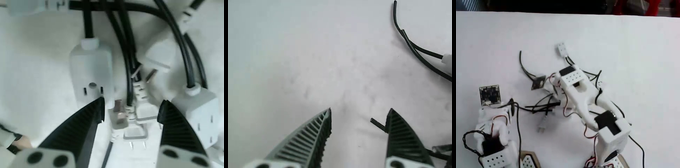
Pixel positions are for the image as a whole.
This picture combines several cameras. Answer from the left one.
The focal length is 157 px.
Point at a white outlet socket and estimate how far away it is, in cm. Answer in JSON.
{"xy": [91, 75], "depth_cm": 10.8}
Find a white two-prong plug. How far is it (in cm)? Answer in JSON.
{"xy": [138, 129], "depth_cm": 14.1}
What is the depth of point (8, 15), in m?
0.11
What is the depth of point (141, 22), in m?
0.10
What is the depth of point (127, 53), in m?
0.11
